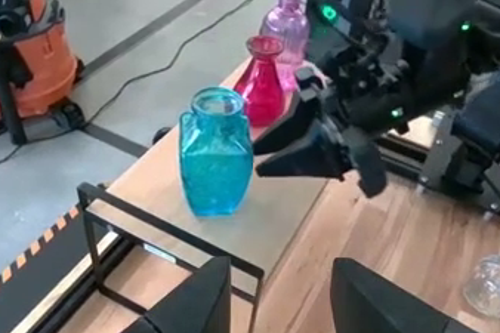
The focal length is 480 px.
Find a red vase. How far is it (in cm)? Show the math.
Pixel: (259, 83)
Edges: (257, 37), (259, 126)
Size in pixels = √((259 - 257)² + (126 - 37)²) = 89 px
True size ≈ 10.6 cm
Distance = focal length · true size / size in pixels = 480 · 10.6 / 89 = 57.2 cm
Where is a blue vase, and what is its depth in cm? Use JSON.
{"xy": [216, 153], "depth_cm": 41.9}
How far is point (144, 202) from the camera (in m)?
0.501
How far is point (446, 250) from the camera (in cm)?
68.2
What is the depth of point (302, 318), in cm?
58.8
